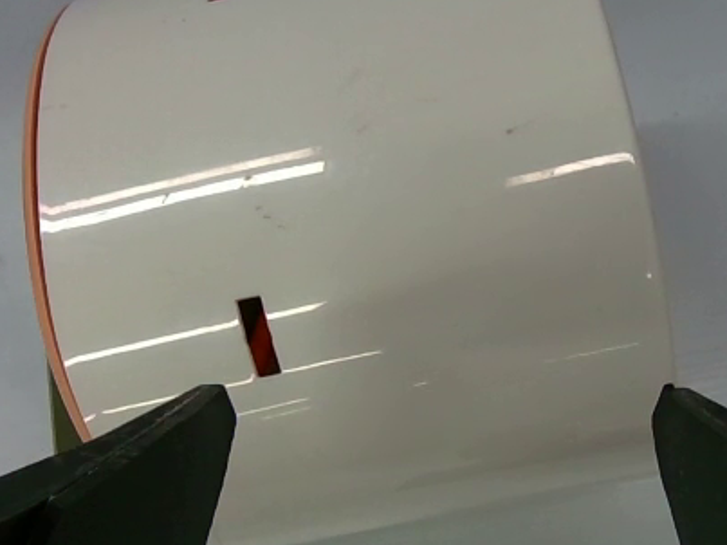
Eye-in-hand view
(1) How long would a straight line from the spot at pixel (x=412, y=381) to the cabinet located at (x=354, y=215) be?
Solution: About 4.4 centimeters.
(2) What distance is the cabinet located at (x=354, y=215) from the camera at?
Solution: About 18.1 centimeters.
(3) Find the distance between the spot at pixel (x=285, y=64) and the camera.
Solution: About 20.0 centimeters.
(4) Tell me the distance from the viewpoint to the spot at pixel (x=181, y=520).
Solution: About 12.4 centimeters.
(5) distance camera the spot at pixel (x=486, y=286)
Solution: About 17.2 centimeters.
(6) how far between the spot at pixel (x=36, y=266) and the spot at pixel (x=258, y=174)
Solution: About 6.6 centimeters.
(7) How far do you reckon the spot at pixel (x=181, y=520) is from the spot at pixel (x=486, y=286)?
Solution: About 8.7 centimeters.
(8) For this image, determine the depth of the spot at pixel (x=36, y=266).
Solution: About 20.0 centimeters.
